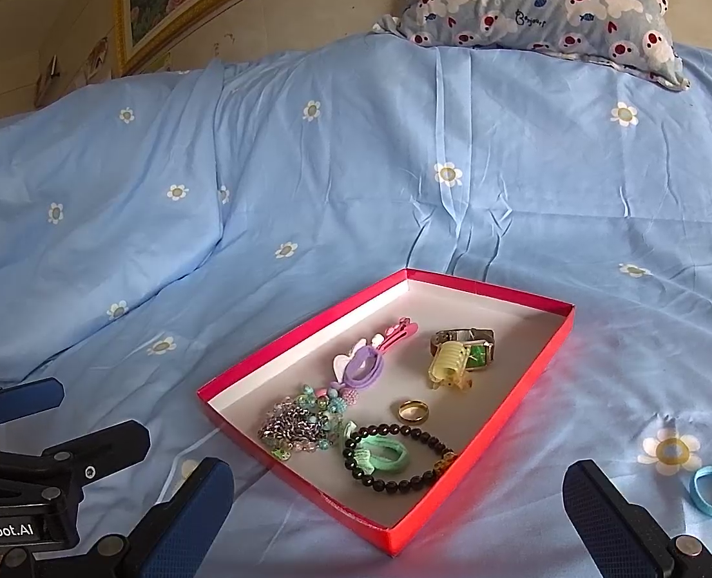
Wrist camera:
> How far off is the spot at pixel column 594, row 57 from the purple clip at column 361, row 363, in cm? A rough figure will do.
Somewhere around 64 centimetres.
> Find the distance between the spot at pixel column 594, row 57 and the camera. Give it in cm. A rough figure will do.
51 centimetres, roughly.
> Estimate the camera's range to the purple clip at column 361, row 363. Give it in cm. A rough figure will do.
34 centimetres or so.
